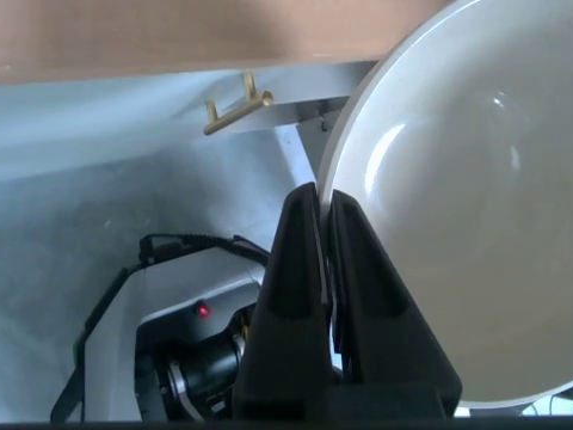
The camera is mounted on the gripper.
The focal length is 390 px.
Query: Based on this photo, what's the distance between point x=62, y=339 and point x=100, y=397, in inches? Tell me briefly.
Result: Close to 9.1 in.
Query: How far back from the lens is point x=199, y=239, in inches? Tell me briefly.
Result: Maybe 32.5 in.
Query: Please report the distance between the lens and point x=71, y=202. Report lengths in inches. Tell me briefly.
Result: Estimated at 32.1 in.
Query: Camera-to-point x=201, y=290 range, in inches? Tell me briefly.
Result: The depth is 29.3 in.
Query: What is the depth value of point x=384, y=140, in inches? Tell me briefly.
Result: 6.5 in from the camera.
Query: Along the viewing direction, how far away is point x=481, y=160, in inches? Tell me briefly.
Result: Point x=481, y=160 sits about 7.2 in away.
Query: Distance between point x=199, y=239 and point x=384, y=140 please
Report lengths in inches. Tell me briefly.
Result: approx 27.7 in
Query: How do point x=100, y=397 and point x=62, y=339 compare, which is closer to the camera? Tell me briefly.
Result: Point x=100, y=397 is closest.
